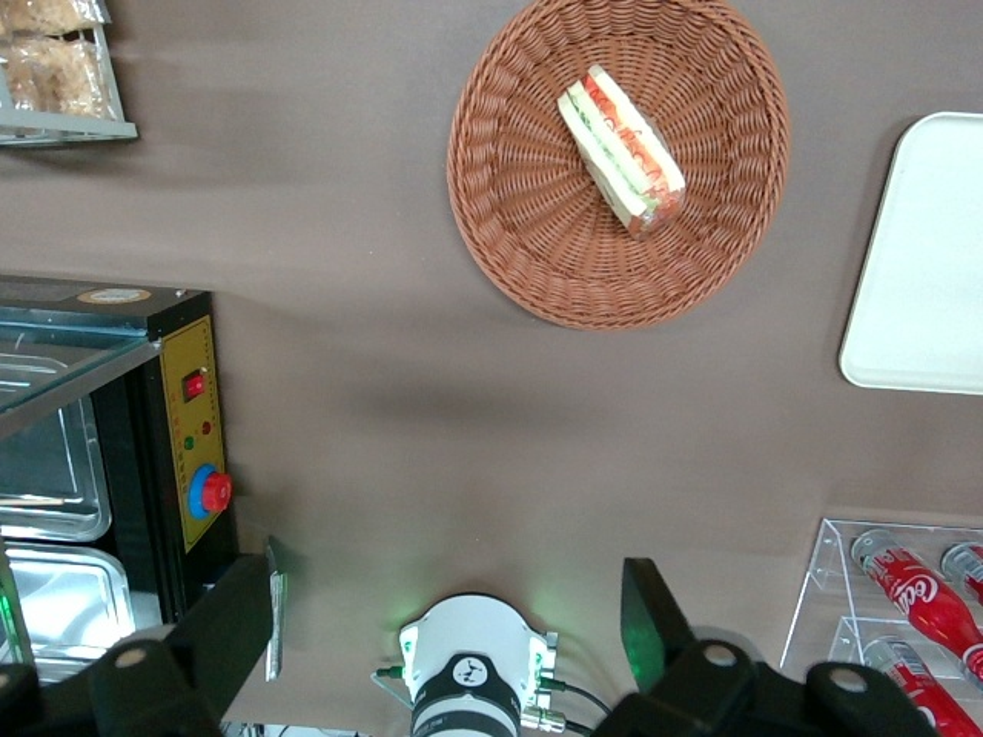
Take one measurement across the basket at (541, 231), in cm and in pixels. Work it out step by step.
Real size: about 29.1 cm
Edge pixels: (447, 165), (785, 165)
Size in the image = 785 - 447 = 338 px
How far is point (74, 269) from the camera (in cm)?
62.6
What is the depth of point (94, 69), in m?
0.53
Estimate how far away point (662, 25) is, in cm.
50.0
